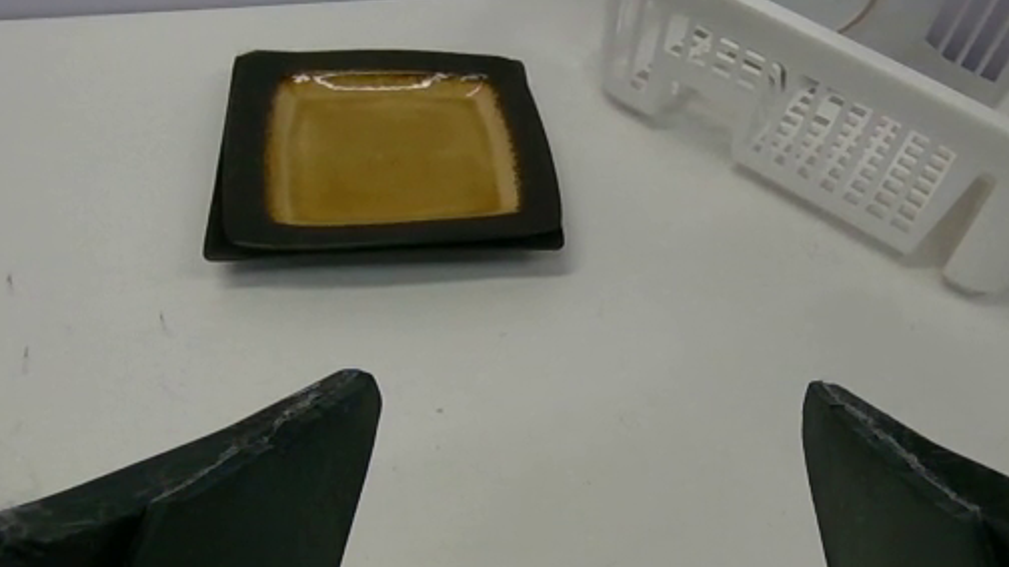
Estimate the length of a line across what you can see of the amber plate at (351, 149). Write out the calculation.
Physical size ≈ 20.0 cm
Edge pixels: (222, 157), (548, 146)
Size in the image = sqrt((548 - 222)^2 + (157 - 146)^2) = 326 px
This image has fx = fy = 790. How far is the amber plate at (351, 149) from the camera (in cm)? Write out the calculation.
Depth = focal length * physical size / size in the image = 790 * 20.0 / 326 = 48.5 cm
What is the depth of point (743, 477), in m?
0.433
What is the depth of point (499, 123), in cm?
54.8
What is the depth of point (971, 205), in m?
0.560
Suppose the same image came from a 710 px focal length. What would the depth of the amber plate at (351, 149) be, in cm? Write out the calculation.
Depth = focal length * physical size / size in the image = 710 * 20.0 / 326 = 43.6 cm
